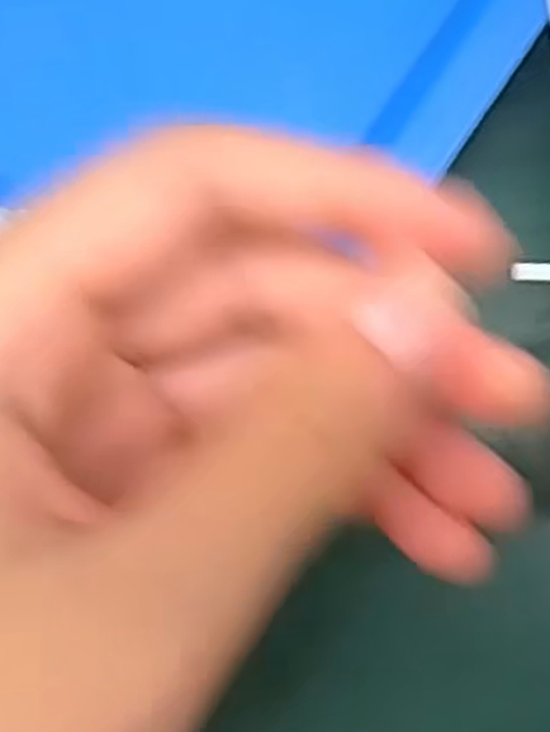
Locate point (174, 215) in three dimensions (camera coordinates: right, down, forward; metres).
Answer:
(-0.013, -0.019, 0.127)

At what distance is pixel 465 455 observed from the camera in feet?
0.463

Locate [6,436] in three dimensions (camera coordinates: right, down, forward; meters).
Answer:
(-0.032, 0.008, 0.119)

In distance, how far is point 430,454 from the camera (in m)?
0.142

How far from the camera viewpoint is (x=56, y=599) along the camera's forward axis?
0.367 ft

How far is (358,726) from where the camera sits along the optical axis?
0.734 ft

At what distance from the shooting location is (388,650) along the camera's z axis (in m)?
0.222

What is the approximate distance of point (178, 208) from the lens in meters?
0.127

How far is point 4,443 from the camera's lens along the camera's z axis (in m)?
0.118

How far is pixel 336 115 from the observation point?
0.221 m

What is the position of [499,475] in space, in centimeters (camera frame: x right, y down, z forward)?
(3.3, 1.6, 14.2)

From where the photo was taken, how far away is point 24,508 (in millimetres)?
117
